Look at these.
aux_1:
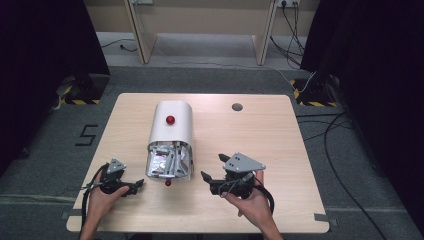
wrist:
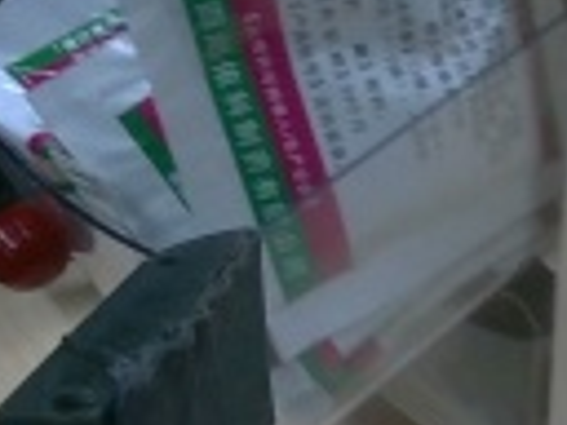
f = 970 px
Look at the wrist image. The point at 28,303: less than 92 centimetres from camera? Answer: Yes
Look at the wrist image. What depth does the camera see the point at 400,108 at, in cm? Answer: 16.4 centimetres
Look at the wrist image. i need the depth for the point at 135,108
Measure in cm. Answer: 16.6 centimetres
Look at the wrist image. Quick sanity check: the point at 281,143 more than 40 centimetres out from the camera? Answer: No
